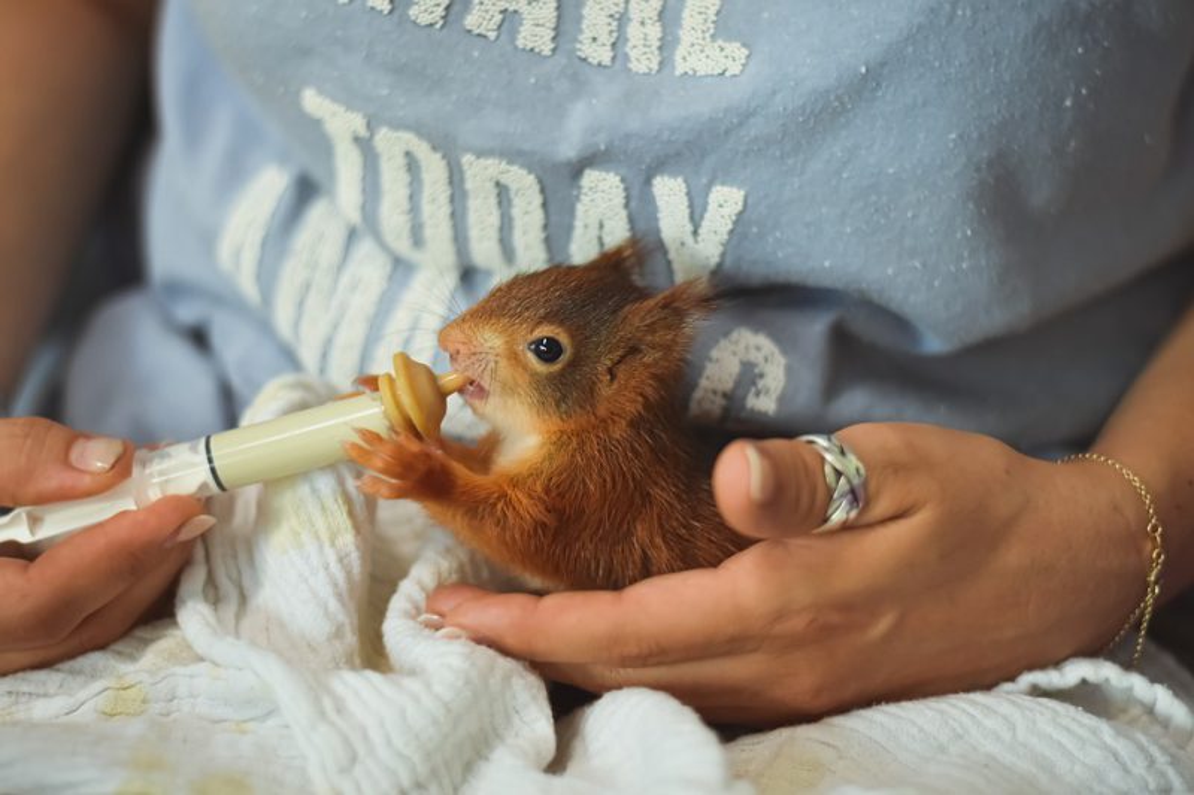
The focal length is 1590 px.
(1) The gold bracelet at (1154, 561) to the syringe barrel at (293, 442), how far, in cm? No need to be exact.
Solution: 23 cm
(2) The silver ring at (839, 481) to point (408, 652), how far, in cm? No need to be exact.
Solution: 11 cm
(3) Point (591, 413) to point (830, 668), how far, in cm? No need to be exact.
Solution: 9 cm
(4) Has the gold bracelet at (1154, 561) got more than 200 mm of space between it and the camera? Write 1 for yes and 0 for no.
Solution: 1
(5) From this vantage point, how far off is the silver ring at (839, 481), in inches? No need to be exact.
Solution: 15 in
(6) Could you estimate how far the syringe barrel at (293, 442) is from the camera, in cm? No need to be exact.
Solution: 39 cm
